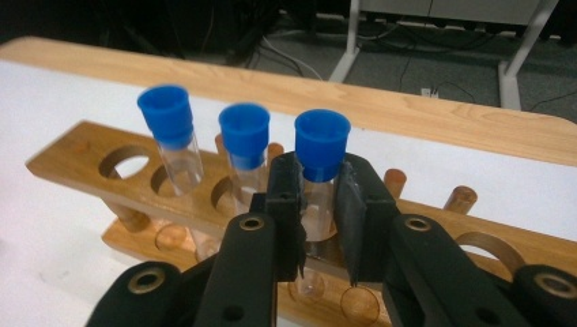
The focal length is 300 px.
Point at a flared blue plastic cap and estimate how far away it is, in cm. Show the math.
Position in the image: (162, 101)
Endpoints: (159, 86), (175, 149)
Size in the image = √((175 − 159)² + (149 − 86)²) = 65 px
Actual size ≈ 2.2 cm
Distance = focal length × actual size ÷ size in the image = 300 × 2.2 ÷ 65 = 10.2 cm
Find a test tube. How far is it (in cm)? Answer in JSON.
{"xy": [321, 126], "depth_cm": 7.8}
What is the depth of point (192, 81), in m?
0.382
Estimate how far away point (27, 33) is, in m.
1.095
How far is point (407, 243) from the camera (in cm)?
6.2
